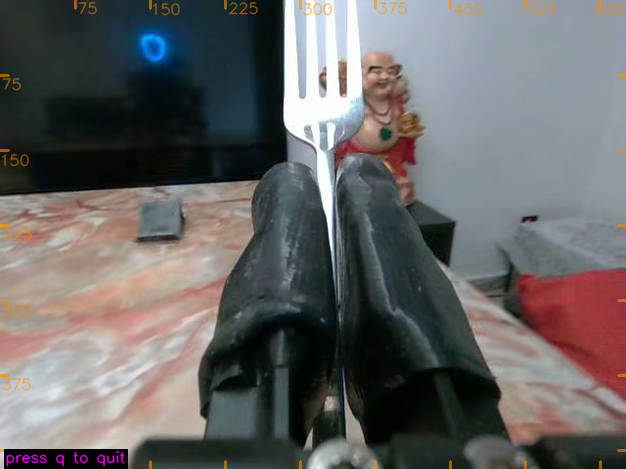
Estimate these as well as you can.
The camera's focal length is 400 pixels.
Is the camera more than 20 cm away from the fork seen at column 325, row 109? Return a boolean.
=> False
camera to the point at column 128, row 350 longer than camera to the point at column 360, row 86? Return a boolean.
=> True
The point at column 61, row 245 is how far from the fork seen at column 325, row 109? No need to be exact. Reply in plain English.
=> About 58 cm apart.
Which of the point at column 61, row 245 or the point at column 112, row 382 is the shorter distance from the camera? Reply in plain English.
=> The point at column 112, row 382 is closer to the camera.
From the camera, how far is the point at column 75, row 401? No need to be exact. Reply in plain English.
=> Looks like 29 cm.
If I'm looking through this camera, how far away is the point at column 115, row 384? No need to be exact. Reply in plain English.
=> That's 31 cm.
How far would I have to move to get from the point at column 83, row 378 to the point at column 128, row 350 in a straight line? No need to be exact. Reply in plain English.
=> Around 4 cm.
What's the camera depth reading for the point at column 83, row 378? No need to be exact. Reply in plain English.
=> The depth is 32 cm.
